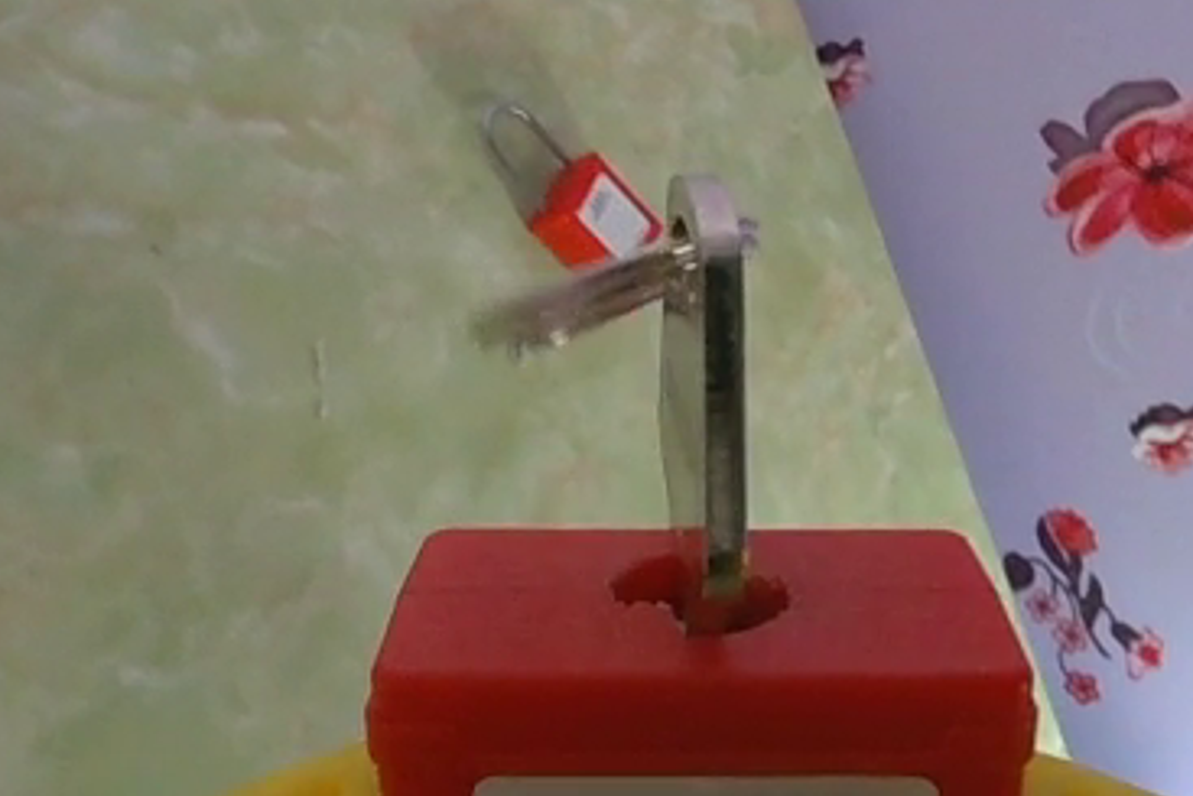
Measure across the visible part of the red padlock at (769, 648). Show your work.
True span ≈ 3.5 cm
Edge pixels: (381, 648), (1019, 648)
Apparent span = 1019 - 381 = 638 px
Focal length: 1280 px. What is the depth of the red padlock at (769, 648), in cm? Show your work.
Depth = focal length × true span / apparent span = 1280 × 3.5 / 638 = 7.0 cm
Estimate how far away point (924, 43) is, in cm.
69.8
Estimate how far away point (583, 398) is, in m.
0.496
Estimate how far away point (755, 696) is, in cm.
6.5
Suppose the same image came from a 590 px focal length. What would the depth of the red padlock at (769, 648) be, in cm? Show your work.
Depth = focal length × true span / apparent span = 590 × 3.5 / 638 = 3.2 cm
